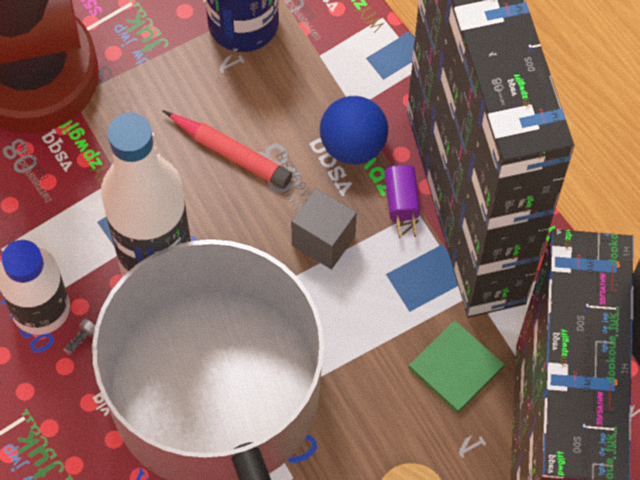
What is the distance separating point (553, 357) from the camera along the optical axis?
1137mm

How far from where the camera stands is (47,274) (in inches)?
51.91

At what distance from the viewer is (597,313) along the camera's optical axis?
115.0cm

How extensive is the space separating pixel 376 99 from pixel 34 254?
337mm

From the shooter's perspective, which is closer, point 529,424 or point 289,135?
point 529,424

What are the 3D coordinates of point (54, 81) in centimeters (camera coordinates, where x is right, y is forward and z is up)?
(-21.9, 143.6, 13.1)

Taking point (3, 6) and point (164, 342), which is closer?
point (3, 6)

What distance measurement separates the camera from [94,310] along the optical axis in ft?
4.57

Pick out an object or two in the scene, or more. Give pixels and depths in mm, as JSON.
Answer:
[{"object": "pot", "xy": [210, 361], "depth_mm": 1370}, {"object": "plug", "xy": [402, 195], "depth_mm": 1408}]

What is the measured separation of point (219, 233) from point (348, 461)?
0.22 m

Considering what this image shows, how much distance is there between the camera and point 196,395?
135.9cm

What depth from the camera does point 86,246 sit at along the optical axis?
4.643 feet

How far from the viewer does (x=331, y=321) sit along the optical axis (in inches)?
54.67

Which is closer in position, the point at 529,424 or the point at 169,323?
the point at 529,424

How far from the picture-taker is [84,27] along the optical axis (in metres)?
1.46

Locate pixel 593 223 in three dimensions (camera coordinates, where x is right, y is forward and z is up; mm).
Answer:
(328, 2086, 20)

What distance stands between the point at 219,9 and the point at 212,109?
0.09m

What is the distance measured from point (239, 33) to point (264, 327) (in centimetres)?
25.3
